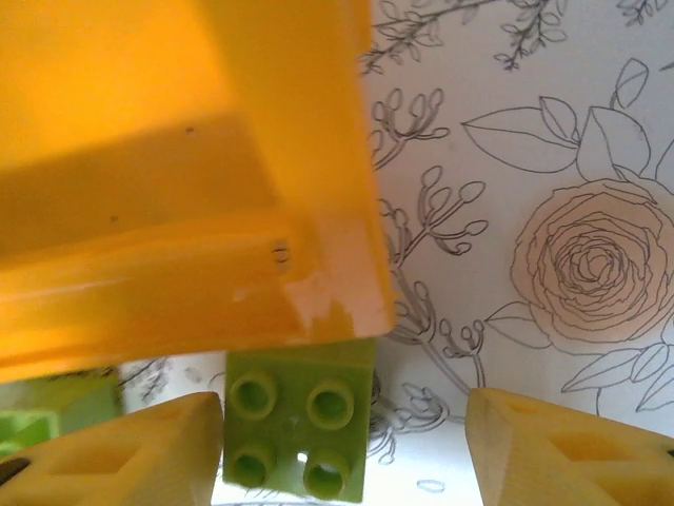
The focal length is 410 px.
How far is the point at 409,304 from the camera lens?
0.100 metres

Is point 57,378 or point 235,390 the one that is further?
point 57,378

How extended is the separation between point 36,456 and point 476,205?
96mm

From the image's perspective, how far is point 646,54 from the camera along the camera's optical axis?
3.45 inches

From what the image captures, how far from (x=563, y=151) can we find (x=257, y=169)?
70mm

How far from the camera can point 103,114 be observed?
0.101 meters

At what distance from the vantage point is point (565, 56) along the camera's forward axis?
90mm

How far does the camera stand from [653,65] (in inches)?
3.45

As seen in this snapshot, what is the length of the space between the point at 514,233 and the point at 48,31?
0.402 feet

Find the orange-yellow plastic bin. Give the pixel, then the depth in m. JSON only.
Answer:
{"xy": [180, 211], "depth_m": 0.101}

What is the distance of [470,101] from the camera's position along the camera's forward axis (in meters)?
0.093

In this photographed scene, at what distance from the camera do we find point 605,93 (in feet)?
0.293

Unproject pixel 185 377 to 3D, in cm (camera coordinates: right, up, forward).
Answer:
(-4.1, -3.4, 11.0)

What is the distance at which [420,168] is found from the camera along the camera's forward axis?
0.096 m

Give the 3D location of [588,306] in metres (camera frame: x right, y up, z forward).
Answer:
(0.058, -0.012, 0.095)

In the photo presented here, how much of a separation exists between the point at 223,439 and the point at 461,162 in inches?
3.29

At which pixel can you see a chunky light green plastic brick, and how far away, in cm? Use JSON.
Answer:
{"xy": [300, 423], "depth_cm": 8.8}
